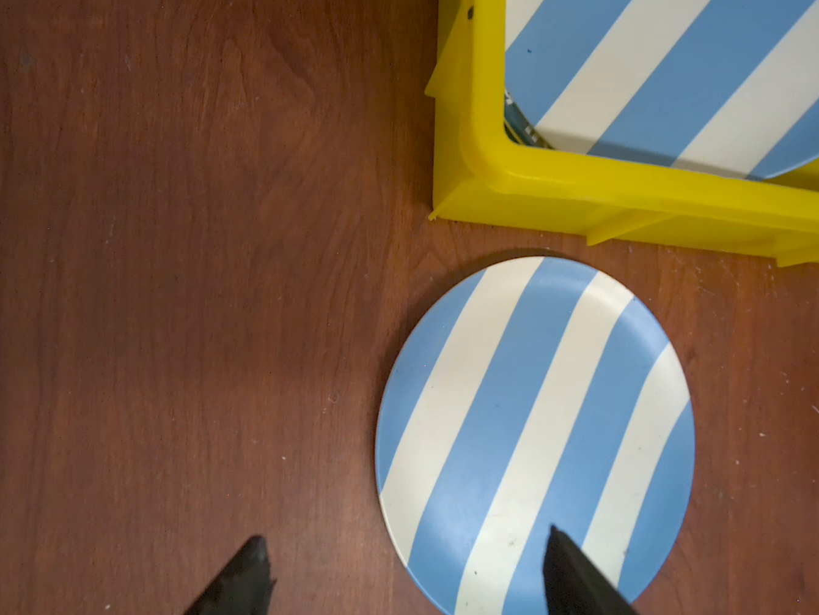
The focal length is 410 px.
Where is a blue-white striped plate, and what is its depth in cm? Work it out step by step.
Pixel: (535, 416)
Edge pixels: (386, 521), (683, 372)
Size in the image = √((683 - 386)² + (521 - 372)²) = 332 px
Actual size ≈ 20.4 cm
Distance from the camera = focal length × actual size / size in the image = 410 × 20.4 / 332 = 25.2 cm
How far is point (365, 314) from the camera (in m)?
0.227
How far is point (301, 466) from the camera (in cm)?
21.4
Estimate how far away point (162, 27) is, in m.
0.211
